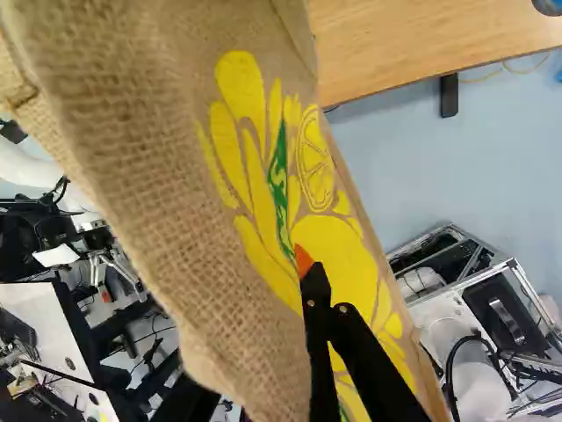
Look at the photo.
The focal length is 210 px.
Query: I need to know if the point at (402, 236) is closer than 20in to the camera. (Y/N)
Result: N.
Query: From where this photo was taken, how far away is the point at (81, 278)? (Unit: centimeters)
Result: The distance between the lens and the point at (81, 278) is 217.2cm.
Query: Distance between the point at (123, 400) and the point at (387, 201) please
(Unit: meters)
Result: Between the point at (123, 400) and the point at (387, 201), the distance is 1.910m.
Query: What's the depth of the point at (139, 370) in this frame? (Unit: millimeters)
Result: The point at (139, 370) is at a depth of 2154mm.
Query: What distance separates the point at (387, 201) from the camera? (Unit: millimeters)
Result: The range from the camera to the point at (387, 201) is 1183mm.
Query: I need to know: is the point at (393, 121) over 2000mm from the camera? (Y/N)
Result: N.
